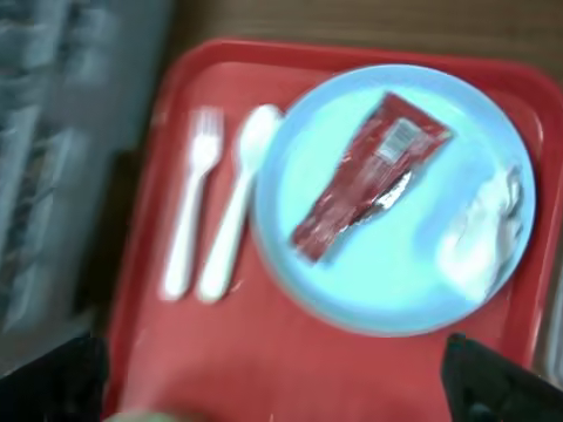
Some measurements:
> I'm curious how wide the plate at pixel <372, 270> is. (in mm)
Width-wise, the plate at pixel <372, 270> comes in at 179 millimeters.
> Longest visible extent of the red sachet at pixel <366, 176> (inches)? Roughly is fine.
Along its longest axis, the red sachet at pixel <366, 176> measures 5 inches.
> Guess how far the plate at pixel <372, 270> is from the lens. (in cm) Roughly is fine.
The plate at pixel <372, 270> appears at a camera distance of 27 centimeters.
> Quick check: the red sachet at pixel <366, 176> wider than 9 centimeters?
No
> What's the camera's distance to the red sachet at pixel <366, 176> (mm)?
In this image, the depth of the red sachet at pixel <366, 176> is roughly 264 millimeters.
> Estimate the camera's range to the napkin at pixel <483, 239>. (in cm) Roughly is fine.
The camera sees the napkin at pixel <483, 239> at a depth of 24 centimeters.
